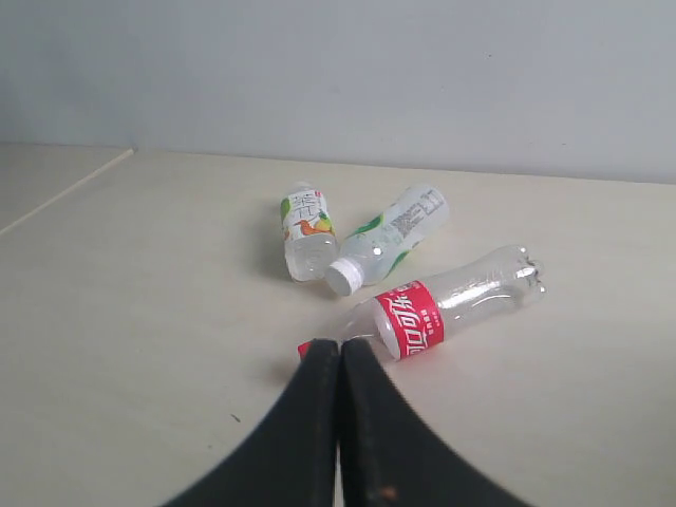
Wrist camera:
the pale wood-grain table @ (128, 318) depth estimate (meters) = 0.637
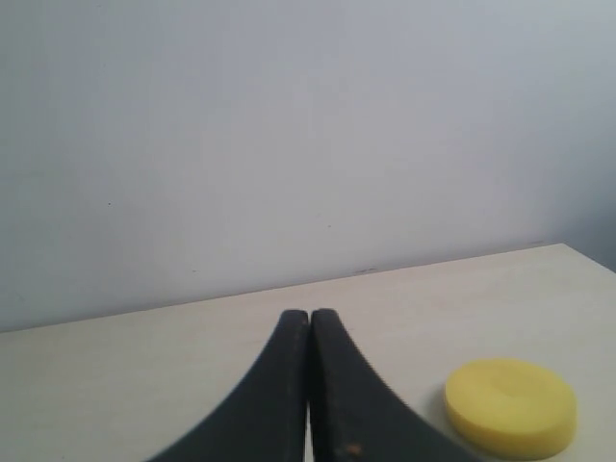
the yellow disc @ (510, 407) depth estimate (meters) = 0.373
